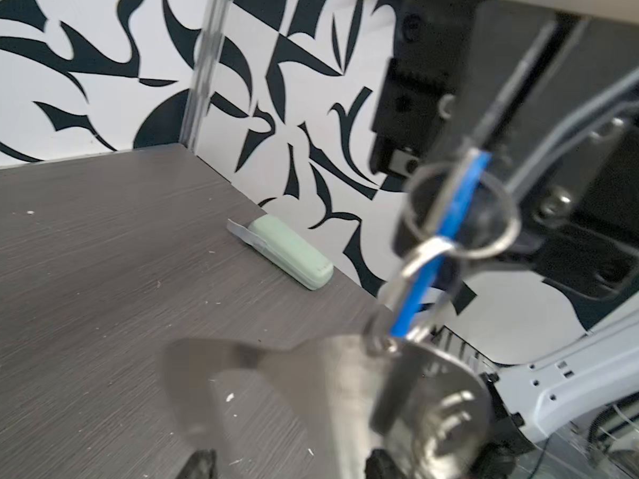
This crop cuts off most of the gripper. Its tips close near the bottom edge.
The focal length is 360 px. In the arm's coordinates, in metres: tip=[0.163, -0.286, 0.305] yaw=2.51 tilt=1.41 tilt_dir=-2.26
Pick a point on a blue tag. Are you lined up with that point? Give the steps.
Blue tag: pixel (445, 234)
Spot straight below the gripper: (284, 474)
Gap right in the picture ≈ 0.002 m
Gap up in the picture ≈ 0.006 m
Picture right, in the arm's axes = (cos(yaw), sin(yaw)) = (cos(2.51), sin(2.51)) = (-0.807, 0.590)
Picture up, in the arm's axes = (-sin(yaw), cos(yaw)) = (-0.590, -0.807)
Move = gap right * picture right + gap up * picture up = 0.002 * (-0.807, 0.590) + 0.006 * (-0.590, -0.807) = (-0.005, -0.004) m
Goal = tip + move = (0.163, -0.286) + (-0.005, -0.004) = (0.158, -0.290) m
Length of the move = sqrt((-0.005)^2 + (-0.004)^2) = 0.006 m
Lined up (within 0.02 m)? 0.006 < 0.02, so yes
